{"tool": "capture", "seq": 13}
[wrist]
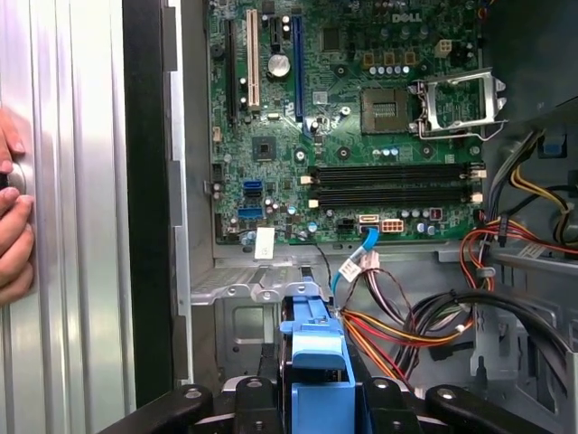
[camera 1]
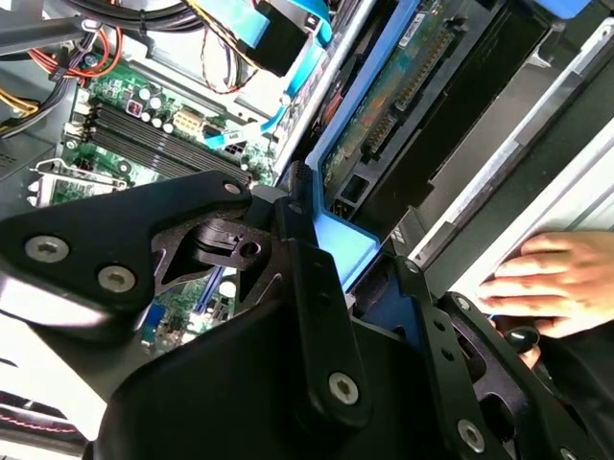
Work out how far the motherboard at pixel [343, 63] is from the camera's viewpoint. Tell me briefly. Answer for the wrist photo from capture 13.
Depth: 12.6 inches.
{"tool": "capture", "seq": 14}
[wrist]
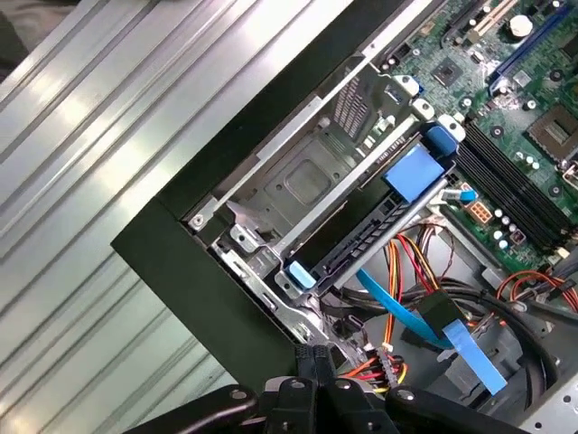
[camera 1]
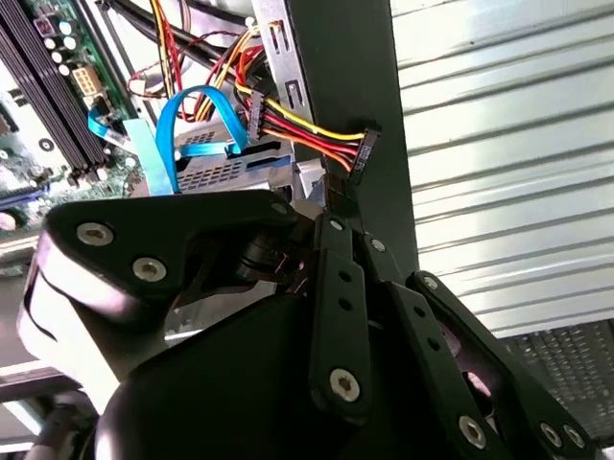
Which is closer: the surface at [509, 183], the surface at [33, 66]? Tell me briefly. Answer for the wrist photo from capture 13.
That would be the surface at [509, 183].
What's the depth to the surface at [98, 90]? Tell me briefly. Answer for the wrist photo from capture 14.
I'd estimate 14.3 inches.
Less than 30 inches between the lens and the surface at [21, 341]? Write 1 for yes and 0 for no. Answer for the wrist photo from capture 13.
1
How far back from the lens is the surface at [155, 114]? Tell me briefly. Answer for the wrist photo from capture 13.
The surface at [155, 114] sits about 6.6 inches away.
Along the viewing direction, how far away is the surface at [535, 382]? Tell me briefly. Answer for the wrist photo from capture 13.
The depth is 12.5 inches.
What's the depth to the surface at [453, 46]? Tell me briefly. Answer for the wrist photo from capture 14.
Roughly 12.9 inches from the viewpoint.
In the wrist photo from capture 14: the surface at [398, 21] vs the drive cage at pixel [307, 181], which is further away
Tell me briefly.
My answer is the drive cage at pixel [307, 181].
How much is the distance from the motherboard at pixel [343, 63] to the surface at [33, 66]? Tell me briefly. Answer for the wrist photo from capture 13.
About 11.8 inches, straight-line.
